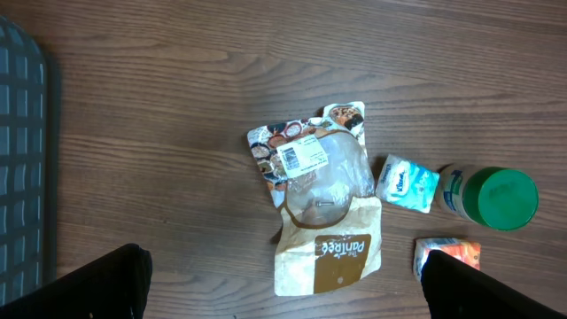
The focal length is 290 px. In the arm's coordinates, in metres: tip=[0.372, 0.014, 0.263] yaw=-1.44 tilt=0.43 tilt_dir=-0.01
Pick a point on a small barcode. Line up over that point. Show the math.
Small barcode: at (292, 163)
Going straight down, the gripper lands at: (270, 182)
Error right in the image ≈ 0.024 m
Error up in the image ≈ 0.023 m
Image right, in the arm's axes = (cos(yaw), sin(yaw)) = (cos(-1.44), sin(-1.44)) = (0.130, -0.991)
Image up, in the arm's axes = (-sin(yaw), cos(yaw)) = (0.991, 0.130)
Move = error right * image right + error up * image up = 0.024 * (0.130, -0.991) + 0.023 * (0.991, 0.130) = (0.026, -0.021) m
Goal = tip + move = (0.372, 0.014) + (0.026, -0.021) = (0.398, -0.007) m
Length of the move = sqrt(0.026^2 + (-0.021)^2) = 0.033 m
Already lined up (within 0.02 m)? 0.033 >= 0.02, so no
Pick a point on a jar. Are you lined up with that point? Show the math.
Jar: at (489, 194)
Going straight down, the gripper lands at: (270, 182)
Error right in the image ≈ 0.224 m
Error up in the image ≈ -0.005 m
Image right, in the arm's axes = (cos(yaw), sin(yaw)) = (cos(-1.44), sin(-1.44)) = (0.130, -0.991)
Image up, in the arm's axes = (-sin(yaw), cos(yaw)) = (0.991, 0.130)
Move = error right * image right + error up * image up = 0.224 * (0.130, -0.991) + (-0.005) * (0.991, 0.130) = (0.024, -0.223) m
Goal = tip + move = (0.372, 0.014) + (0.024, -0.223) = (0.396, -0.209) m
Length of the move = sqrt(0.024^2 + (-0.223)^2) = 0.224 m
Lined up (within 0.02 m)? 0.224 >= 0.02, so no
